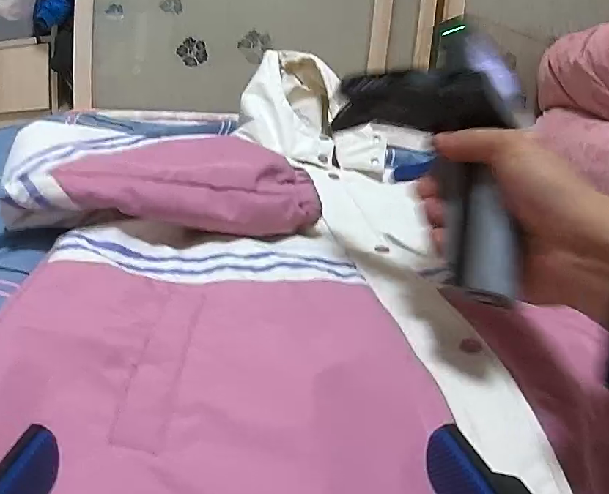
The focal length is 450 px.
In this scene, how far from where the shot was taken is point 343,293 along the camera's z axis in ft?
1.083

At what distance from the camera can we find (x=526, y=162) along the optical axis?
0.715 ft

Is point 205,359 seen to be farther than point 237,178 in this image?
No

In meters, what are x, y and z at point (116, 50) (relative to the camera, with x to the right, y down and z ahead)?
(-0.463, -0.526, 1.019)

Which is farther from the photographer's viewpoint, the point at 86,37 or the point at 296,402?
the point at 86,37

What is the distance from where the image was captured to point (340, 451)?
0.606ft

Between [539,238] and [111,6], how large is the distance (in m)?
1.141

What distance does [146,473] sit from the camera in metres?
0.153

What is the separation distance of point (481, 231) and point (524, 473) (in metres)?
0.132

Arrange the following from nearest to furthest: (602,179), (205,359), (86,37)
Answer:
1. (205,359)
2. (602,179)
3. (86,37)

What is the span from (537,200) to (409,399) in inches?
4.93

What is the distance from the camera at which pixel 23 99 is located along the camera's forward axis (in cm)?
105.1

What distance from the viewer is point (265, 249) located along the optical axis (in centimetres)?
37.4

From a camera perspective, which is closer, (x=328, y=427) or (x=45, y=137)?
(x=328, y=427)

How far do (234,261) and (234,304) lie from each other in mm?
71

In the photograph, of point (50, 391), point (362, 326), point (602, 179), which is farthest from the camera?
point (602, 179)

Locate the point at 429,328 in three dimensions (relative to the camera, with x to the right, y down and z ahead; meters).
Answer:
(0.088, 0.055, 0.302)

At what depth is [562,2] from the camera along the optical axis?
1146mm

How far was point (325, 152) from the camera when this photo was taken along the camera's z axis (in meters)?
0.621

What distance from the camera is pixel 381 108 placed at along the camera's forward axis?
0.307 meters

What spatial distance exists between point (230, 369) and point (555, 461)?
0.189 metres

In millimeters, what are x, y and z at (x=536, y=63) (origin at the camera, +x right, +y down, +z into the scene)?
(758, -603, 1231)

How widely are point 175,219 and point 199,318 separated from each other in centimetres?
12.3
